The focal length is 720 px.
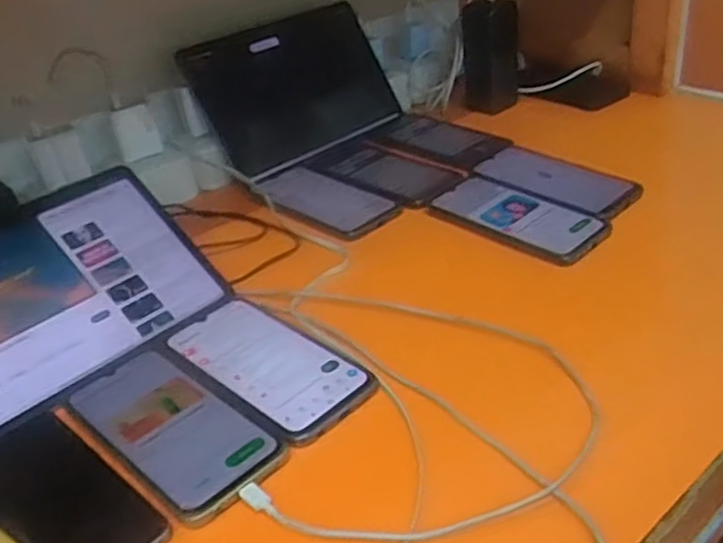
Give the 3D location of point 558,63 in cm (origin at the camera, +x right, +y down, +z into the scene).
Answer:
(27.0, -28.3, 98.4)

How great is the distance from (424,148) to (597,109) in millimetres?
276

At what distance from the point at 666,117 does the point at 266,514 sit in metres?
0.709

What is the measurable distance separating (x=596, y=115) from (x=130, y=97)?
1.883 feet

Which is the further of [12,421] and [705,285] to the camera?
[705,285]

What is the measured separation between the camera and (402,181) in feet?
2.524

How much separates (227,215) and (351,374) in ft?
0.967

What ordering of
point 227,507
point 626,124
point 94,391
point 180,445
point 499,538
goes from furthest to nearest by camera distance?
point 626,124 > point 94,391 > point 180,445 > point 227,507 > point 499,538

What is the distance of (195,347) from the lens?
1.844ft

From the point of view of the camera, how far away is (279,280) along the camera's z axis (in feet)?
2.157

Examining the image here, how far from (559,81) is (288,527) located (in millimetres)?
752

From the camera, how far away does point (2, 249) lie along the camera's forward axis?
0.592 m

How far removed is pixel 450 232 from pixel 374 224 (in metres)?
0.074

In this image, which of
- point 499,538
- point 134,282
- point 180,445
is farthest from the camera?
point 134,282

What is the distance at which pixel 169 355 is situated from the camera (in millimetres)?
560

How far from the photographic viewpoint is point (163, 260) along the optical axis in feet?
2.037

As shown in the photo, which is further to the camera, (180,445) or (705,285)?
(705,285)

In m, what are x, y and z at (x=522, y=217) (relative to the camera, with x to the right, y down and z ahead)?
(0.152, -0.051, 0.673)

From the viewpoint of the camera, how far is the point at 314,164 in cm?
82.5

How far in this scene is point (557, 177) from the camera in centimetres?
73.1

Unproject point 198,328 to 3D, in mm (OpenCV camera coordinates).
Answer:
(-129, 46, 584)

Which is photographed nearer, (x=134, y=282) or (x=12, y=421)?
(x=12, y=421)

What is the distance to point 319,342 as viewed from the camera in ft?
1.809
